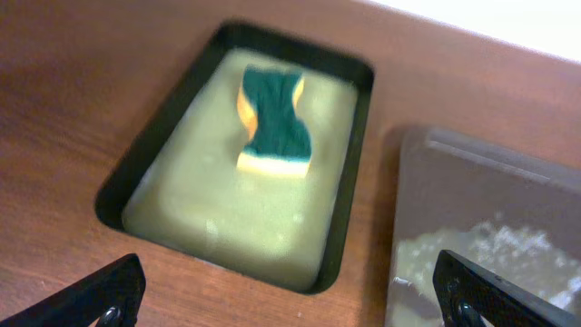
Question: Give me the fingertip distance to the green-and-yellow sponge located at (277, 153). Measure in inches.
Answer: 7

